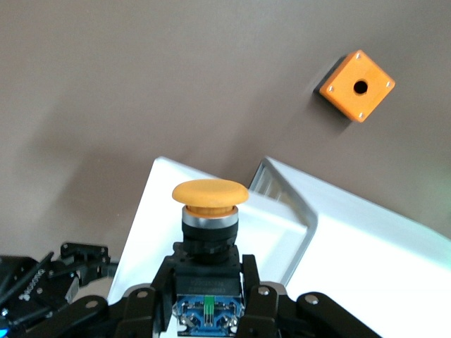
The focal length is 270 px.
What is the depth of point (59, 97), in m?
0.465
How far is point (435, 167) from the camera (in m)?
0.503
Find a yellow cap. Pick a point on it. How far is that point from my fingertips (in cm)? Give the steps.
Where the fingertips would meet: pixel (209, 269), depth ≈ 16.4 cm
Yellow cap: pixel (207, 197), depth ≈ 13.6 cm
Forward = object depth − fingertip depth = 13.6 − 16.4 = -2.8 cm
Right of the fingertips ≈ 0.1 cm
Down from the fingertips ≈ -4.6 cm
Total distance = √(forward² + right² + down²) = √((-2.8)² + 0.1² + (-4.6)²) = 5.4 cm
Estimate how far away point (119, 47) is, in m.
0.444
